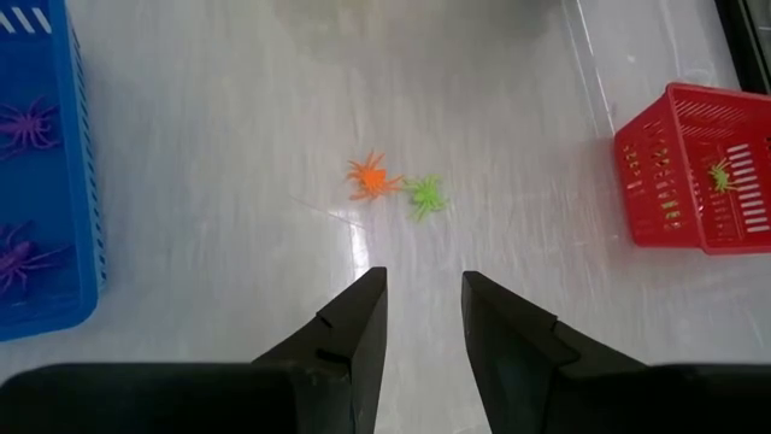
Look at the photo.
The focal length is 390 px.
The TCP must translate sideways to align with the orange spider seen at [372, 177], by 23 mm left.
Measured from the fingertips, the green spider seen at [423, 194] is 136 mm away.
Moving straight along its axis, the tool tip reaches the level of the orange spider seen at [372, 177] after 131 mm.
